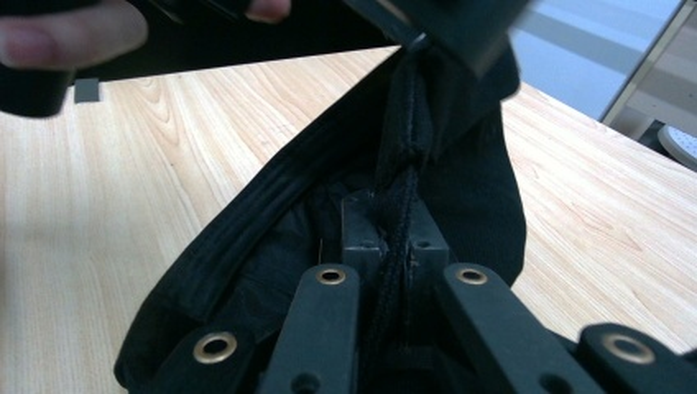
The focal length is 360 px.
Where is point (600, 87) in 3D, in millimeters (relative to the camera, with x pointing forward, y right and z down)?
(1183, 849, -369)

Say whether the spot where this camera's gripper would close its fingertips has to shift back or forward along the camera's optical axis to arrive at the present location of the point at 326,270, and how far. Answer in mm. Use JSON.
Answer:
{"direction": "back", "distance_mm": 36}

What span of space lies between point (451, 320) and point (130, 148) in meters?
0.32

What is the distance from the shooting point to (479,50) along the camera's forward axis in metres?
0.07

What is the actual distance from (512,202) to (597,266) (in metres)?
0.17

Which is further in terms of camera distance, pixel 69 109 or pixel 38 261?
pixel 69 109

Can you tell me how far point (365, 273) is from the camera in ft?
0.28

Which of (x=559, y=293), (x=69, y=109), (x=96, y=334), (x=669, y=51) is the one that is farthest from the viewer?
(x=669, y=51)

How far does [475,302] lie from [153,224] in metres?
0.24

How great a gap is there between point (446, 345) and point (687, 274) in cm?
31.3

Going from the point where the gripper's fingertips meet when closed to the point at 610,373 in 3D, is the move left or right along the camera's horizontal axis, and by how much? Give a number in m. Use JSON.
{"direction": "right", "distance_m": 0.028}

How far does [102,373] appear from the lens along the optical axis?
0.17m

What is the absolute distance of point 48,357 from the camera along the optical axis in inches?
6.91

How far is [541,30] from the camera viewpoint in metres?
1.24

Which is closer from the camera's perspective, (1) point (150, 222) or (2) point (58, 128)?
(1) point (150, 222)

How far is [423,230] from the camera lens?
0.291 feet

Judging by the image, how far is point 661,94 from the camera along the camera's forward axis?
3.604ft

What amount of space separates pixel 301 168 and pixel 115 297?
0.15 m

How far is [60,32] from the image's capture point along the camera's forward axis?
0.402 feet

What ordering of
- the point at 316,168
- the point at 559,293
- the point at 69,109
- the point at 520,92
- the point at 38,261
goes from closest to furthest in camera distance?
the point at 316,168 < the point at 38,261 < the point at 559,293 < the point at 69,109 < the point at 520,92

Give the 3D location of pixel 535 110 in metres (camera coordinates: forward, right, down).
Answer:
(0.446, 0.236, -0.110)

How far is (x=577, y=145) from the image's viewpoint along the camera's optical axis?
1.301ft

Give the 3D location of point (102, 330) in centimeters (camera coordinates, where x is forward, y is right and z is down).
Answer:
(18.8, -13.0, 7.1)

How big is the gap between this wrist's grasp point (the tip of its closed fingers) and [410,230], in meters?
0.03

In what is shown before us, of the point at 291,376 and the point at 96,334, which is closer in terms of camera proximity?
the point at 291,376

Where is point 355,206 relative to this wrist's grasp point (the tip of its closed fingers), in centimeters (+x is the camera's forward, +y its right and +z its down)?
(0.2, -0.6, -0.6)

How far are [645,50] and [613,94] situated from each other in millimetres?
144
